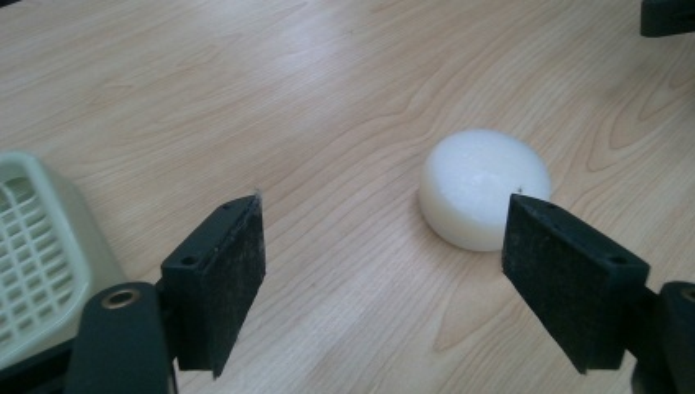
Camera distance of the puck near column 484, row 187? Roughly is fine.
That's 18 centimetres.
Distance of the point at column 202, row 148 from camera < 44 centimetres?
Yes
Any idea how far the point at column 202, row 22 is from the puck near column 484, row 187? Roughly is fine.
Somewhere around 29 centimetres.
